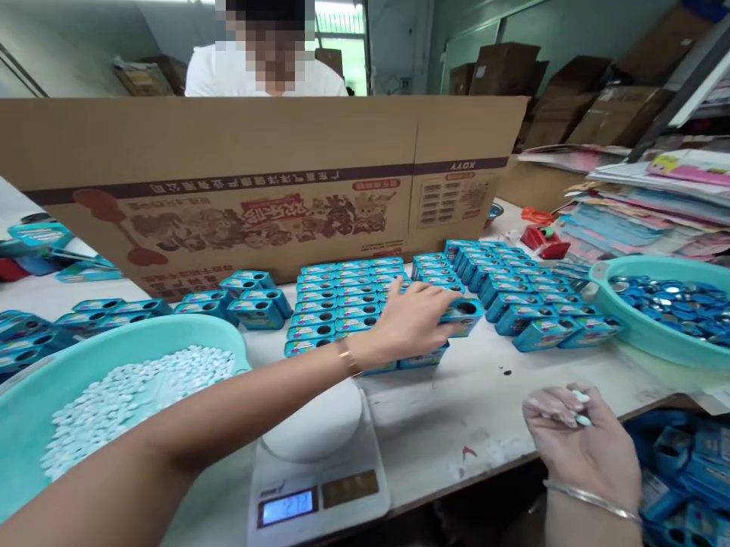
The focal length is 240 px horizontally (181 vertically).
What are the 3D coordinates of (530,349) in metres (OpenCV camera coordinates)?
(0.322, 0.196, 0.443)

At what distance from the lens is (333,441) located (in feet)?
1.078

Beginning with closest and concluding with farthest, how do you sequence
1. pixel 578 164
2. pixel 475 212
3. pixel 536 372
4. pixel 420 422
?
pixel 420 422 → pixel 536 372 → pixel 475 212 → pixel 578 164

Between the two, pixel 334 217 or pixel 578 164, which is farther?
pixel 578 164

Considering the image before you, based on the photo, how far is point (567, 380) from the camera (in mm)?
410

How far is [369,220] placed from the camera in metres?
0.598

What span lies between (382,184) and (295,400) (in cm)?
53.0

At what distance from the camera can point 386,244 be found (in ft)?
2.208

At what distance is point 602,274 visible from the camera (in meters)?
0.462

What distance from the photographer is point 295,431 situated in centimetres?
34.1

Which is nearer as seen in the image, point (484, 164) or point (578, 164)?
point (484, 164)

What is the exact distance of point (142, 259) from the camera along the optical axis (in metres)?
0.562

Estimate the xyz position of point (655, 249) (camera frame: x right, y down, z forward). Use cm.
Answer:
(71.7, -7.8, 54.4)

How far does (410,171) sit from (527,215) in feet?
2.519

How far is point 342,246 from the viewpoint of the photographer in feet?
2.104

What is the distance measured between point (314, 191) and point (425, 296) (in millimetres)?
395

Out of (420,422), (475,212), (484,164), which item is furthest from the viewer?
(475,212)

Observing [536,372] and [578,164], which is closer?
[536,372]

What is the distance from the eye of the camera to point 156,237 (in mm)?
526

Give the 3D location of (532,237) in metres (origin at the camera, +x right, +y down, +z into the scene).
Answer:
(0.517, -0.149, 0.706)

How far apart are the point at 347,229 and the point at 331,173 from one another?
6.60 inches

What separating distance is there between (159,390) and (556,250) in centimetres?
100.0

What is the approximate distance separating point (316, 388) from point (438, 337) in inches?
5.50
